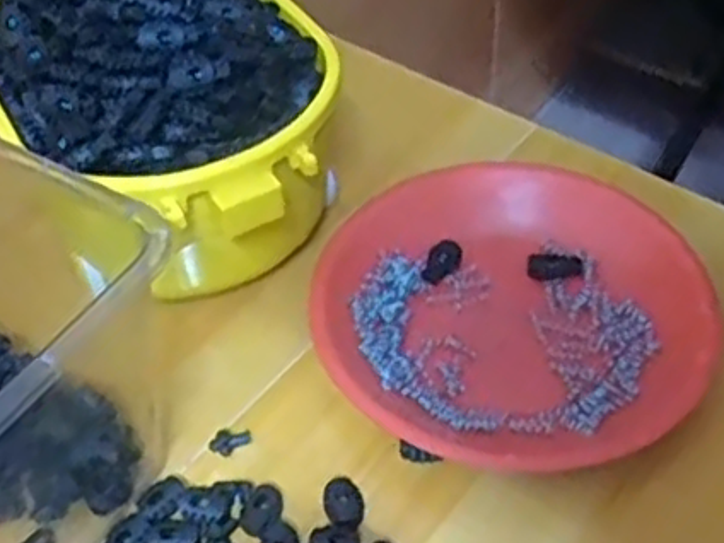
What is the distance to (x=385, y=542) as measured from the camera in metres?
0.41

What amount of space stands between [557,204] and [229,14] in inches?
8.01

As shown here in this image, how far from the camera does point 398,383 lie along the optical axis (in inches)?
18.55

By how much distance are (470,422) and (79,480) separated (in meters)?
0.18

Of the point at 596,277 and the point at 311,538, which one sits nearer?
the point at 311,538

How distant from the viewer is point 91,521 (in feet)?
1.43

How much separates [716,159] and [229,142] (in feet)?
4.02

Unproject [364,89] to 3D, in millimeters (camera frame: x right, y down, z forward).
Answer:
(2, -117, 630)

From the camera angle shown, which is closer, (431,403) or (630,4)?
(431,403)

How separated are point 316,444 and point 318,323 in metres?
0.06

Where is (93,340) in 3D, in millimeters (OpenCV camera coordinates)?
(-124, 32, 457)

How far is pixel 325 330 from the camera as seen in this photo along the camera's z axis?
476mm

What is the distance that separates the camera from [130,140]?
1.468 feet

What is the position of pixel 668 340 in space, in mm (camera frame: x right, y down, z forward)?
(151, 34, 478)

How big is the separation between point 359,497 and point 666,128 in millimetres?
1201

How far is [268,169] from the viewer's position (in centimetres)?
45.3

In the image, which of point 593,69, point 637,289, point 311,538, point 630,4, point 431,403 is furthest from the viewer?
point 593,69

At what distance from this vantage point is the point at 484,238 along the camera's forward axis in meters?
0.54

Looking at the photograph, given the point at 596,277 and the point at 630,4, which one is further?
the point at 630,4

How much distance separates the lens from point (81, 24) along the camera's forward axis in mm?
490

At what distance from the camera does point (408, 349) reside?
0.49 m

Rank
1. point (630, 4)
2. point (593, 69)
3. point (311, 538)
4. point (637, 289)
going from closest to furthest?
point (311, 538) → point (637, 289) → point (630, 4) → point (593, 69)

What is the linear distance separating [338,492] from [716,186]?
4.217 feet
